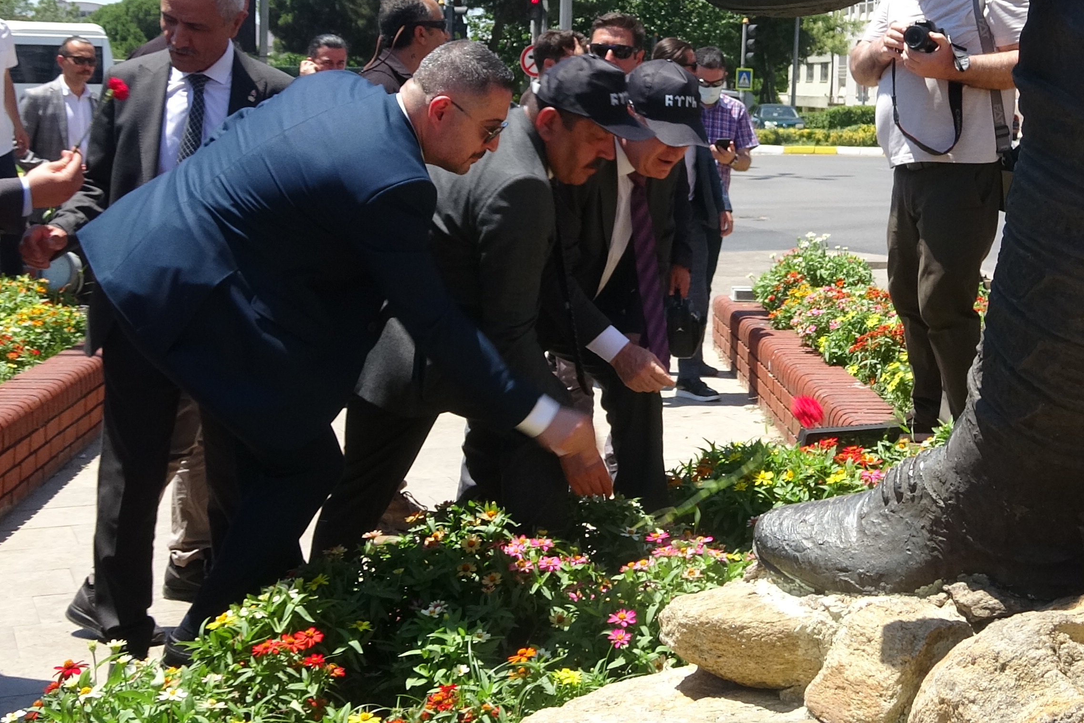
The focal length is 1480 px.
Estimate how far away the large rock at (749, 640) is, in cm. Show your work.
Opposite edges: (668, 603), (820, 668)
Physical size ≈ 29.6 cm
Size in pixels = √((820 − 668)² + (668 − 603)²) = 165 px
Distance from the camera = focal length × physical size ÷ size in pixels = 1480 × 29.6 ÷ 165 = 265.5 cm
